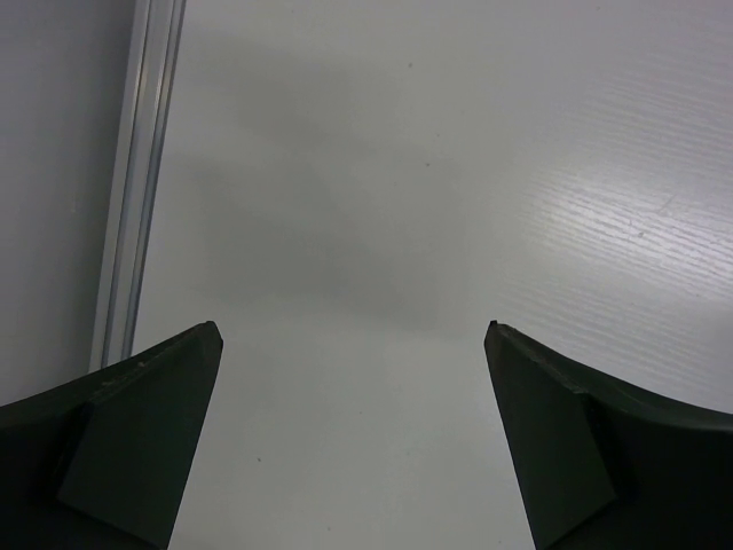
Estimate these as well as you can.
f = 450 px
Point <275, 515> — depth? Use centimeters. 32.2 centimeters
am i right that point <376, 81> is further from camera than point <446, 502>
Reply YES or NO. NO
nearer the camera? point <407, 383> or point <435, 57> Point <435, 57>
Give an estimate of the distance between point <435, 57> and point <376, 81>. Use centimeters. 3.4 centimeters
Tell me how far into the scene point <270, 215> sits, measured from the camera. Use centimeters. 27.2 centimeters
